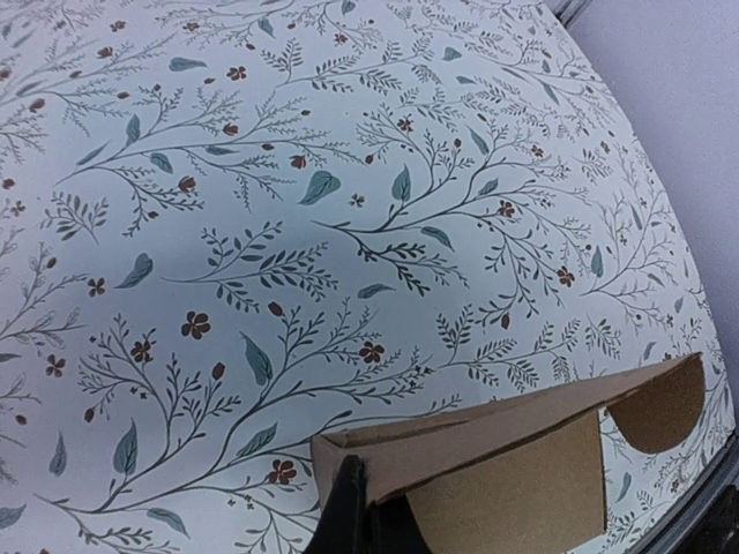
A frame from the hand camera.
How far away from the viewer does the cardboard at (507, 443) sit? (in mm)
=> The depth is 80 mm.
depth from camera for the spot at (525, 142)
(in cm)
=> Estimated at 34.1 cm.
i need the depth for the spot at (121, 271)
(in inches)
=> Somewhere near 8.1 in.
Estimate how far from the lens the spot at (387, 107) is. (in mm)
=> Roughly 305 mm from the viewpoint.
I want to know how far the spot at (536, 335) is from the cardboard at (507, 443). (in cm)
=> They're about 21.2 cm apart.
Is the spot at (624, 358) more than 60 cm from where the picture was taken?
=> No
